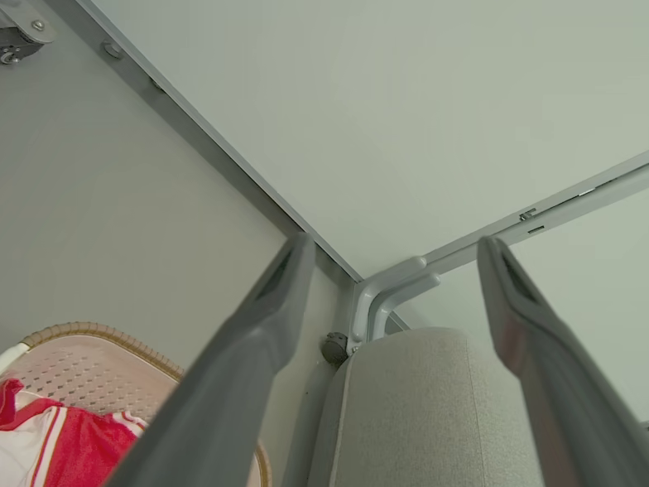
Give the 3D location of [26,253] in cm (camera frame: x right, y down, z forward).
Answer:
(-35.4, 1.1, 52.9)

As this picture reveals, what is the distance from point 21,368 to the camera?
394mm

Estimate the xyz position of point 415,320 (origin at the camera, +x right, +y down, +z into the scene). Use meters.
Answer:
(0.237, 0.195, 1.028)

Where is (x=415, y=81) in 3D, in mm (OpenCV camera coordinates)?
(150, -269, 643)

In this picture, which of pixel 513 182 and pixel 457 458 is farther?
pixel 513 182

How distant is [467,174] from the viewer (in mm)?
738

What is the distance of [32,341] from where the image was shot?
13.94 inches

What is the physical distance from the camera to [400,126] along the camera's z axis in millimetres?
698

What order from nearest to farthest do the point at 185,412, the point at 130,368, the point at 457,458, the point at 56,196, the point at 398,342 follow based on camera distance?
the point at 185,412 < the point at 130,368 < the point at 457,458 < the point at 56,196 < the point at 398,342

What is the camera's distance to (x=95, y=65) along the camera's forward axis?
0.72 meters

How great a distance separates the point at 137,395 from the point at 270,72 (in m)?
0.51

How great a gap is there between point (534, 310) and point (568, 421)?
0.075 ft

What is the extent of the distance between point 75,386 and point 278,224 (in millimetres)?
545

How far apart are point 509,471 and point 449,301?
49.2 cm

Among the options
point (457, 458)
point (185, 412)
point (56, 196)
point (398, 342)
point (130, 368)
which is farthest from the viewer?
point (398, 342)

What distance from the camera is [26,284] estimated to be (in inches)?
20.31

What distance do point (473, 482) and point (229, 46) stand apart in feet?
2.35

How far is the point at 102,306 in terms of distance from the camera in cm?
57.3

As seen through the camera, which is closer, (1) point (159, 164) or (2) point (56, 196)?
(2) point (56, 196)

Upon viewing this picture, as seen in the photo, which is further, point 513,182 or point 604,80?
point 513,182

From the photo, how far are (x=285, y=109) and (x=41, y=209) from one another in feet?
1.25

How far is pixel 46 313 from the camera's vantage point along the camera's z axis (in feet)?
1.71

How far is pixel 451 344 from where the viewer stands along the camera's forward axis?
2.108 ft
